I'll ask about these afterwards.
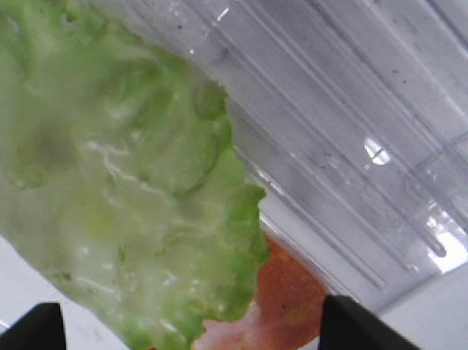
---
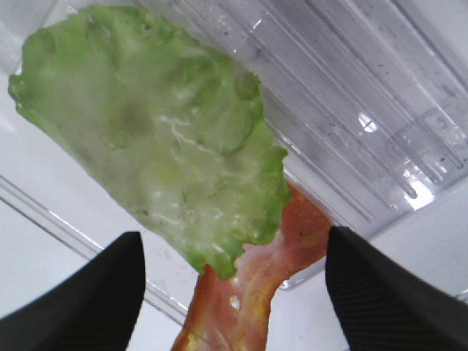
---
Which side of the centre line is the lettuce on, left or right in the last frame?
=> left
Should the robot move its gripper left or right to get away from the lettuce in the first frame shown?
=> right
